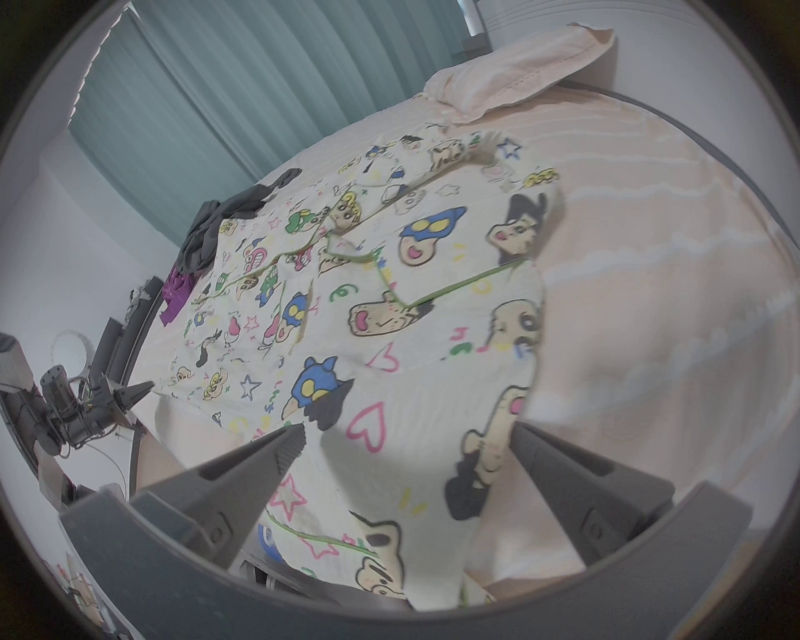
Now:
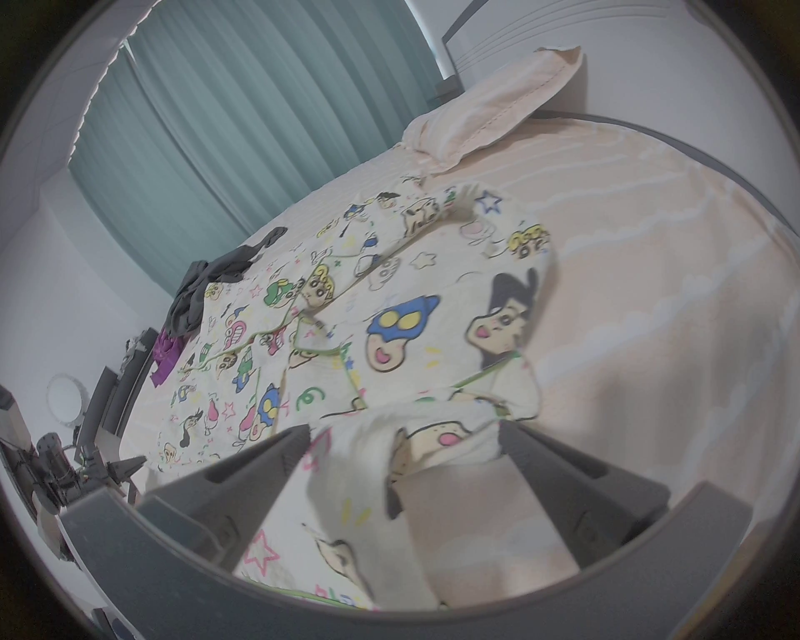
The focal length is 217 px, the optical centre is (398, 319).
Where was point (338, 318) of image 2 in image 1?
[365, 236]
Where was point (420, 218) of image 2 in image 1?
[446, 155]
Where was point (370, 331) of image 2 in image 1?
[403, 235]
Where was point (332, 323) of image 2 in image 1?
[361, 240]
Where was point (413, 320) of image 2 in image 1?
[442, 225]
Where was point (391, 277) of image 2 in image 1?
[417, 204]
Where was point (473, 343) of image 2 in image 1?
[493, 243]
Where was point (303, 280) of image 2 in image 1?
[328, 208]
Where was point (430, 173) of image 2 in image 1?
[453, 123]
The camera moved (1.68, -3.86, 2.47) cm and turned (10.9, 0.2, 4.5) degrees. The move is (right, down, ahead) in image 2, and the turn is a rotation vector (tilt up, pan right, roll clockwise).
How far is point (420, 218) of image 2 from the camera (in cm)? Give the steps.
Match in image 1: (446, 155)
Lens distortion: too large to triangulate
Depth by eye: about 19.5 cm
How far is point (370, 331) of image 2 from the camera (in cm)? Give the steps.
Match in image 1: (403, 235)
Lens distortion: small
With the camera's turn undone = (403, 235) rotated by (-10.9, -0.2, -4.5) degrees = (397, 280)
Disparity in y = 280 - 331 = -51 px
Pixels from centre = 280 - 319 = -39 px
Depth = (focal length * move down - pixels from centre * move ahead) / disparity = (217 * (-3.86) - (-39) * 2.47) / (-51) = (-837.62 - (-96.33)) / (-51) = -741.29 / (-51) = 14.5 cm
